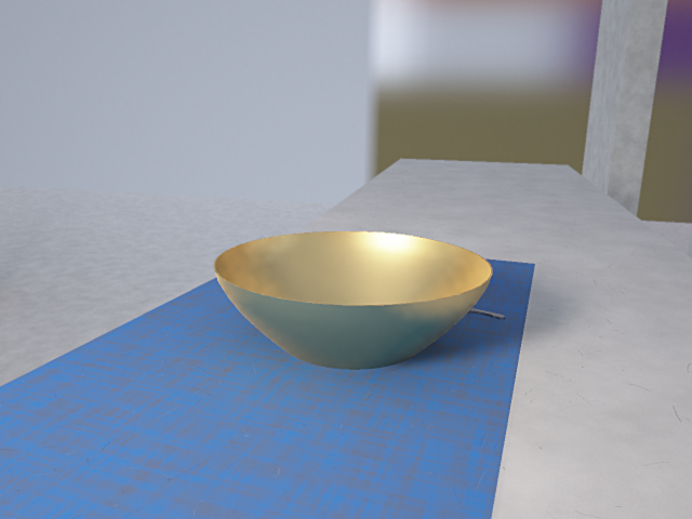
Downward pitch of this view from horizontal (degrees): 15
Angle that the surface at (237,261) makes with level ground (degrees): 65
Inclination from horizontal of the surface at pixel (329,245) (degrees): 64
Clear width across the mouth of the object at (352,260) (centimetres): 20.2
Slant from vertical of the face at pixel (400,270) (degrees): 38
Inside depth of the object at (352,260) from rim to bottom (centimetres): 6.0
